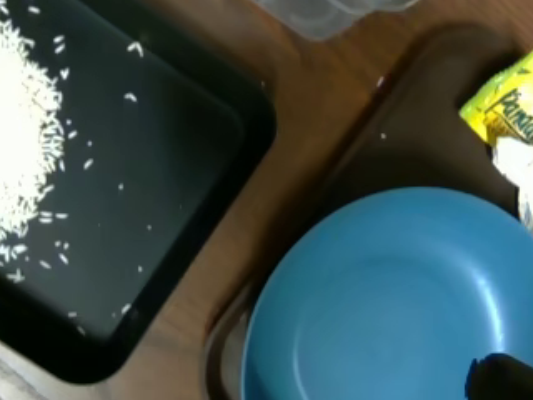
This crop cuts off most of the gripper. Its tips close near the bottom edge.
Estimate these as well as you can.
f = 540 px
Input: how far is the black tray at 174,145 away from the gripper tips
(Unit: inches) Use a full sentence.
Output: From the fingertips, the distance to the black tray at 174,145 comes to 9.4 inches.
